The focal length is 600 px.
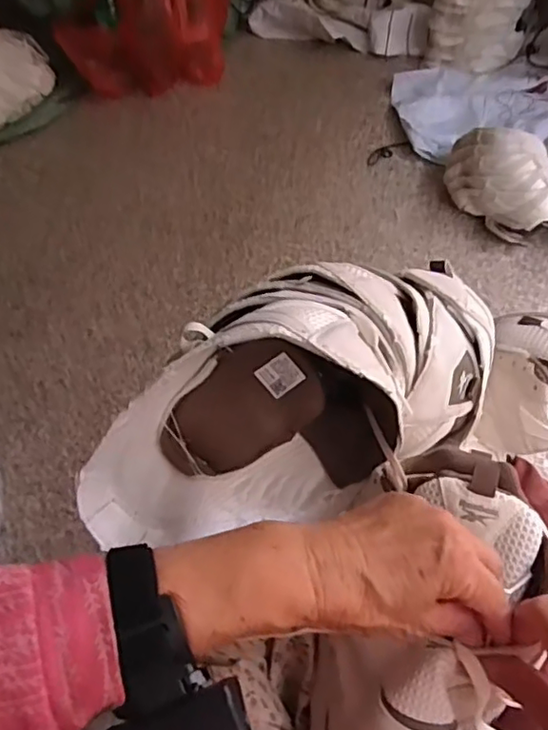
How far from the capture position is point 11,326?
109.9 centimetres

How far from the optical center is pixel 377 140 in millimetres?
1375

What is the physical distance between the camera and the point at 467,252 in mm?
1144

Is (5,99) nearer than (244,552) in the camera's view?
No

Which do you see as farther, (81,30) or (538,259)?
(81,30)

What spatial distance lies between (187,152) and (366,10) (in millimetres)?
636

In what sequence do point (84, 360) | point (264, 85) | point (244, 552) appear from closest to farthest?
point (244, 552)
point (84, 360)
point (264, 85)

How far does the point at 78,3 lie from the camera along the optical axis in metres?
1.463

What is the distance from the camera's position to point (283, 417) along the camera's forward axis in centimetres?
41.0

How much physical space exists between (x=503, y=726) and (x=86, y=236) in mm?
1150

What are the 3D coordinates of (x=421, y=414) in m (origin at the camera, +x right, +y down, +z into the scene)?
(0.110, 0.037, 0.438)

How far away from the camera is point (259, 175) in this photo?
4.366 ft

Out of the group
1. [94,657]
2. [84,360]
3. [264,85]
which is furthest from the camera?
[264,85]

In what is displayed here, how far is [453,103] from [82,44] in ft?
2.916

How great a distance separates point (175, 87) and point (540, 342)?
4.315 feet

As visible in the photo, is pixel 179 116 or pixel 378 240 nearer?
pixel 378 240

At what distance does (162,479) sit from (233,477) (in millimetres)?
48

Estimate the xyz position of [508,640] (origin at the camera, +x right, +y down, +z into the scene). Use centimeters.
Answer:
(13.0, 15.2, 31.7)

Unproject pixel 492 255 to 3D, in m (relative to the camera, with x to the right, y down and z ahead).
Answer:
(0.415, -0.207, 1.134)

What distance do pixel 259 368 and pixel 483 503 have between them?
0.541ft

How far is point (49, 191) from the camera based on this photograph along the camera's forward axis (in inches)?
53.60

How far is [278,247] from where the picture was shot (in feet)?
3.908

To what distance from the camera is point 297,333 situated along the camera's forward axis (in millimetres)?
349
